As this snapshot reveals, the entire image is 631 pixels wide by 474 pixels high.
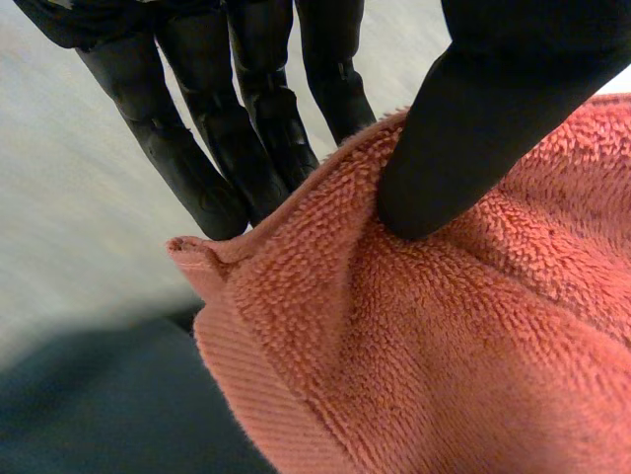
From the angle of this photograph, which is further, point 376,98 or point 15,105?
point 376,98

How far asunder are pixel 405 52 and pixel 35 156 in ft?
1.791

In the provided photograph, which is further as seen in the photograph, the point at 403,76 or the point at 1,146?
the point at 403,76

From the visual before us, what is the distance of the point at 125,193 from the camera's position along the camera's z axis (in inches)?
20.25

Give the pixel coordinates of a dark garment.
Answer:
[108,404]

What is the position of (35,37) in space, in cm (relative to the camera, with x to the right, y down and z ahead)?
(-32.9, -23.8, 45.0)

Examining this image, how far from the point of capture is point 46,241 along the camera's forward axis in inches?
19.24

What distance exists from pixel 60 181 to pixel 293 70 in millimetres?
345

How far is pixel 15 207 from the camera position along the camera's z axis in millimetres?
467

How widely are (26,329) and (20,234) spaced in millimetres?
128

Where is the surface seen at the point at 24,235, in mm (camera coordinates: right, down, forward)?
(-363, -6, 477)

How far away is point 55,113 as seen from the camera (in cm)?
46.3

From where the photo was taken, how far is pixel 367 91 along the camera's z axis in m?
0.614

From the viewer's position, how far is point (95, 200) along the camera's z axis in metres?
0.502

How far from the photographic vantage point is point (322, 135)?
60.7cm

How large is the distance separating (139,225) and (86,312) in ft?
0.463

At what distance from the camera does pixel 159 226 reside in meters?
0.541
